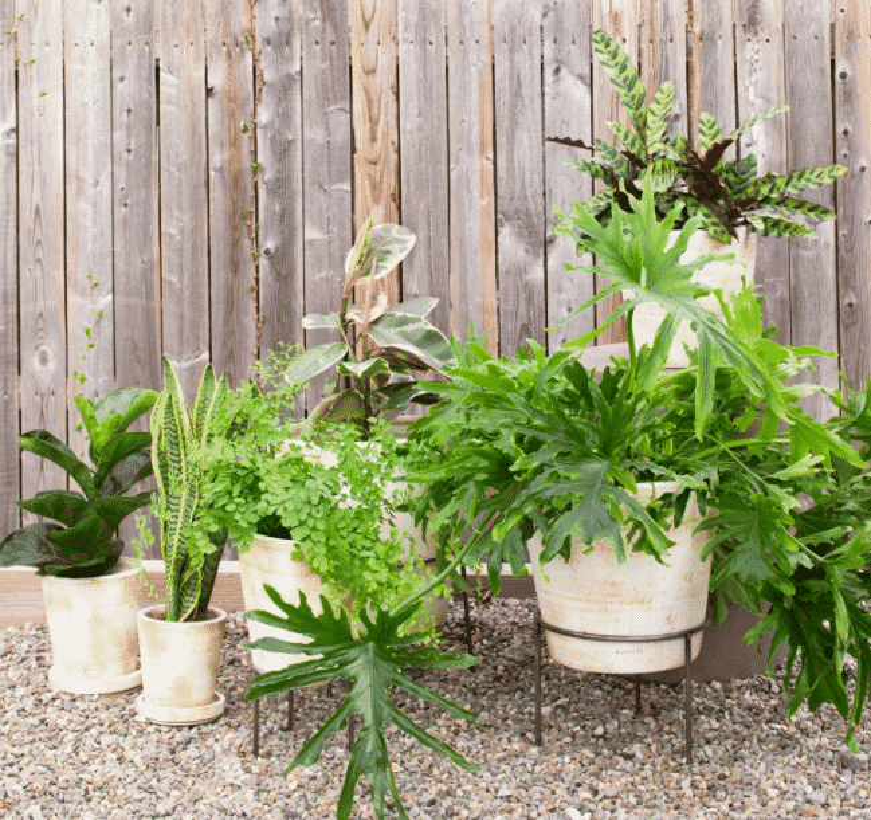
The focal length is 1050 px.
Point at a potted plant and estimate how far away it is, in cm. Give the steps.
Pixel: (184, 560)
Edge pixels: (171, 364), (179, 724)
Apparent size = √((179 − 171)² + (724 − 364)²) = 360 px
Actual size ≈ 76.5 cm
Depth = focal length × actual size ÷ apparent size = 1050 × 76.5 ÷ 360 = 223.1 cm
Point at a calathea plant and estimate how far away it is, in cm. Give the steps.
Pixel: (691, 168)
Edge pixels: (549, 138), (828, 219)
Apparent size = √((828 − 549)² + (219 − 138)²) = 291 px
Actual size ≈ 62.8 cm
Depth = focal length × actual size ÷ apparent size = 1050 × 62.8 ÷ 291 = 226.6 cm
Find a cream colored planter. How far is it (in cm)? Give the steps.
Pixel: (624, 599)
Edge pixels: (545, 632), (710, 565)
Apparent size = √((710 − 545)² + (632 − 565)²) = 178 px
Actual size ≈ 33.9 cm
Depth = focal length × actual size ÷ apparent size = 1050 × 33.9 ÷ 178 = 200.0 cm
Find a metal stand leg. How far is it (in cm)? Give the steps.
Pixel: (537, 679)
Edge pixels: (537, 609), (538, 745)
Apparent size = √((538 − 537)² + (745 − 609)²) = 136 px
Actual size ≈ 27.1 cm
Depth = focal length × actual size ÷ apparent size = 1050 × 27.1 ÷ 136 = 209.2 cm
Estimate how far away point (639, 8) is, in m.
2.864
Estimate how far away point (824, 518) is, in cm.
200.8
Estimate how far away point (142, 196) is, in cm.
293.1
